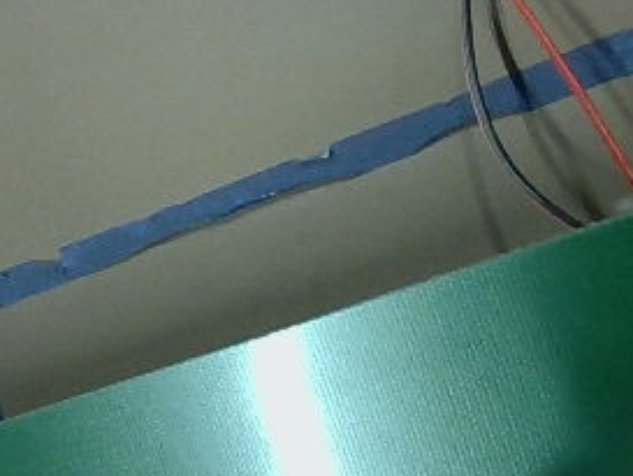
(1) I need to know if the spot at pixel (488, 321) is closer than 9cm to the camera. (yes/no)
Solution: no
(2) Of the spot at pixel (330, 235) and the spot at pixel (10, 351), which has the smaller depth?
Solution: the spot at pixel (330, 235)
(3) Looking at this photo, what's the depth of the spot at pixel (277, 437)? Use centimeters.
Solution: approximately 20.8cm
